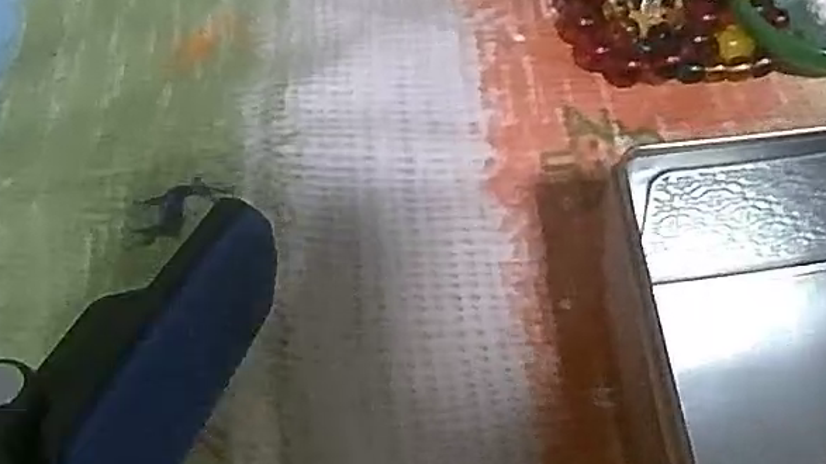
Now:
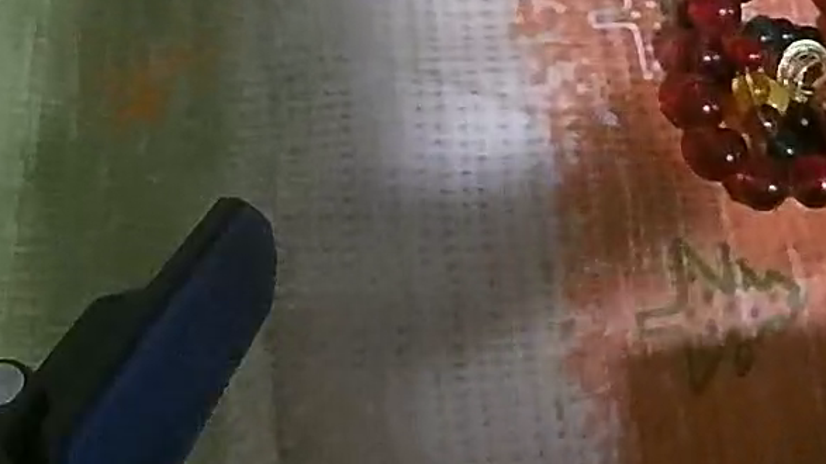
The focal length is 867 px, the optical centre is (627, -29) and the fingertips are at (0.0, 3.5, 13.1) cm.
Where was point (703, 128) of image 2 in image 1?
[584, 40]
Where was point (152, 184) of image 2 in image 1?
[201, 94]
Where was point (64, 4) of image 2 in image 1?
[143, 2]
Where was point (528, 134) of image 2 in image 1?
[460, 44]
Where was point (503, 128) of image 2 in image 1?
[443, 43]
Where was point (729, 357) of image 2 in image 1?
[611, 185]
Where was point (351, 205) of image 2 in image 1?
[336, 97]
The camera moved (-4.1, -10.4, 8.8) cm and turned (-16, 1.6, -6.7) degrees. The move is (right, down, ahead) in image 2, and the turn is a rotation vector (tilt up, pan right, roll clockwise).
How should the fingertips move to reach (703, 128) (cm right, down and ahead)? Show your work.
In image 1: (584, 40)
Lens distortion: small
With the camera's turn undone = (584, 40) rotated by (16, -1.6, 6.7) degrees = (565, -211)
Parallax in y = -211 - 128 = -339 px
Pixels from centre = -211 - (-29) = -182 px
Depth = (focal length * move down - pixels from centre * move ahead) / parallax = (867 * (-10.4) - (-182) * 8.8) / (-339) = (-9016.8 - (-1601.6)) / (-339) = -7415.2 / (-339) = 21.9 cm
Right of the camera = (x - centre x) * depth / focal length = (703 - 627) * 21.9 / 867 = 1.9 cm
Down from the camera = (y - centre y) * depth / focal length = (128 - (-29)) * 21.9 / 867 = 4.0 cm
From the fingertips = (right, down, depth) - fingertips = (1.9, 4.0, 21.9) - (0.0, 3.5, 13.1) = (1.9, 0.5, 8.8) cm
If I closed now, would that point be between the fingertips? no
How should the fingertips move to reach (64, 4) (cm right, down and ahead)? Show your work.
In image 1: (143, 2)
Lens distortion: significant, but it mostly cancels in the depth
With the camera's turn undone = (143, 2) rotated by (16, -1.6, 6.7) degrees = (105, -308)
Parallax in y = -308 - 4 = -312 px
Pixels from centre = -308 - (-29) = -279 px
Depth = (focal length * move down - pixels from centre * move ahead) / parallax = (867 * (-10.4) - (-279) * 8.8) / (-312) = (-9016.8 - (-2455.2)) / (-312) = -6561.6 / (-312) = 21.0 cm
Right of the camera ≈ -16.2 cm
Down from the camera ≈ 1.0 cm
From the fingertips = (right, down, depth) - fingertips = (-16.2, 1.0, 21.0) - (0.0, 3.5, 13.1) = (-16.2, -2.5, 7.9) cm
If I closed now, would that point be between the fingertips? no
